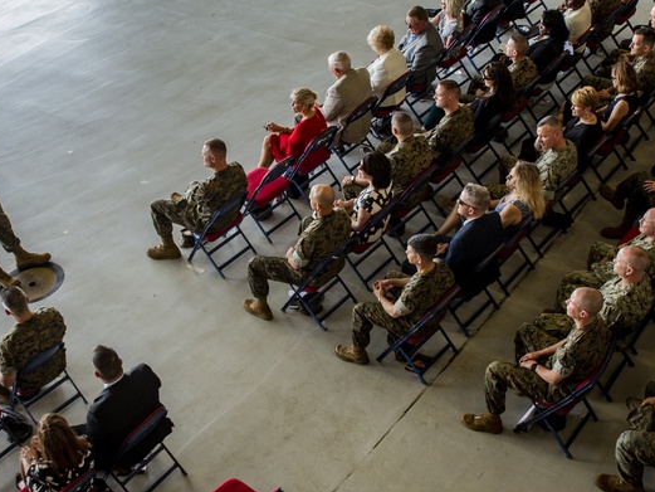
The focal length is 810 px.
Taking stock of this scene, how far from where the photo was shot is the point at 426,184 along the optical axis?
7.20 metres

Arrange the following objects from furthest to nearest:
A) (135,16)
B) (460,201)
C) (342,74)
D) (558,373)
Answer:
(135,16) > (342,74) > (460,201) > (558,373)

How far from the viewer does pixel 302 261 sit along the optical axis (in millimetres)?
6350

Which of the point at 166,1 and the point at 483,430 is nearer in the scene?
the point at 483,430

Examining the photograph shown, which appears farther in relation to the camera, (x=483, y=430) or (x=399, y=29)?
(x=399, y=29)

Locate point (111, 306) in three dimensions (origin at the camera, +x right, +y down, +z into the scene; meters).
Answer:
(-1.92, 0.54, 7.23)

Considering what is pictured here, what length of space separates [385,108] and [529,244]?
87.7 inches

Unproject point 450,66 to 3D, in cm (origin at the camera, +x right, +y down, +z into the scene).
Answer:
(145, -210, 955)

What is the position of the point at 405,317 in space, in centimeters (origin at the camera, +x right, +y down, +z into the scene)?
(58, 53, 592)

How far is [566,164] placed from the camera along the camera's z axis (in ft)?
22.4

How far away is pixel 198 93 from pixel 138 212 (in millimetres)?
2348

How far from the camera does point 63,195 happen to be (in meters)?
8.64

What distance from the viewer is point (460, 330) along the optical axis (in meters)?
6.63

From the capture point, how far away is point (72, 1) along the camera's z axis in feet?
41.3

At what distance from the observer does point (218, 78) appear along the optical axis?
10.3 meters

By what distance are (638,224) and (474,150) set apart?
1710 mm

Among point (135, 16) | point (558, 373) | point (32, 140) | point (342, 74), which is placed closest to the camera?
point (558, 373)

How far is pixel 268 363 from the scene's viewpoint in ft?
21.4

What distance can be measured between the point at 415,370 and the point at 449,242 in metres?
1.05

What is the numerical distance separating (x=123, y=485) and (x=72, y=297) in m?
2.26

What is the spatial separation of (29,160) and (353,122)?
3835mm

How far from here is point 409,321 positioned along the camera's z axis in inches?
234

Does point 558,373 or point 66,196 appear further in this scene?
point 66,196
